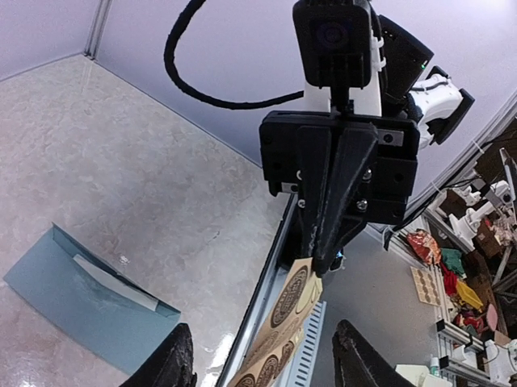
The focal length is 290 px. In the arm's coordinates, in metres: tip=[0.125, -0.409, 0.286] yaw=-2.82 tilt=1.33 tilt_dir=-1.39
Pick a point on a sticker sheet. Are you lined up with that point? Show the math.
Sticker sheet: at (291, 310)
Spot straight below the gripper: (257, 338)
Gap right in the image ≈ 0.011 m
Gap up in the image ≈ 0.011 m
Image right, in the arm's axes = (cos(yaw), sin(yaw)) = (cos(-2.82), sin(-2.82)) = (-0.949, -0.316)
Image up, in the arm's axes = (-sin(yaw), cos(yaw)) = (0.316, -0.949)
Move = gap right × image right + gap up × image up = 0.011 × (-0.949, -0.316) + 0.011 × (0.316, -0.949) = (-0.007, -0.014) m
Goal = tip + move = (0.125, -0.409) + (-0.007, -0.014) = (0.118, -0.423) m
Distance to move = √((-0.007)² + (-0.014)²) = 0.016 m
Lined up (within 0.02 m)? 0.016 < 0.02, so yes
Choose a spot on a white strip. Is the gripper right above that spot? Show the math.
White strip: at (112, 282)
Spot straight below the gripper: (257, 338)
Gap right in the image ≈ -0.072 m
Gap up in the image ≈ 0.131 m
Image right, in the arm's axes = (cos(yaw), sin(yaw)) = (cos(-2.82), sin(-2.82)) = (-0.949, -0.316)
Image up, in the arm's axes = (-sin(yaw), cos(yaw)) = (0.316, -0.949)
Move = gap right × image right + gap up × image up = -0.072 × (-0.949, -0.316) + 0.131 × (0.316, -0.949) = (0.110, -0.102) m
Goal = tip + move = (0.125, -0.409) + (0.110, -0.102) = (0.235, -0.511) m
Distance to move = √(0.110² + (-0.102)²) = 0.150 m
Lined up (within 0.02 m)? 0.150 ≥ 0.02, so no
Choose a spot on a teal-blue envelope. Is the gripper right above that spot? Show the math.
Teal-blue envelope: at (81, 302)
Spot straight below the gripper: (257, 338)
Gap right in the image ≈ -0.104 m
Gap up in the image ≈ 0.090 m
Image right, in the arm's axes = (cos(yaw), sin(yaw)) = (cos(-2.82), sin(-2.82)) = (-0.949, -0.316)
Image up, in the arm's axes = (-sin(yaw), cos(yaw)) = (0.316, -0.949)
Move = gap right × image right + gap up × image up = -0.104 × (-0.949, -0.316) + 0.090 × (0.316, -0.949) = (0.127, -0.053) m
Goal = tip + move = (0.125, -0.409) + (0.127, -0.053) = (0.252, -0.462) m
Distance to move = √(0.127² + (-0.053)²) = 0.138 m
Lined up (within 0.02 m)? 0.138 ≥ 0.02, so no
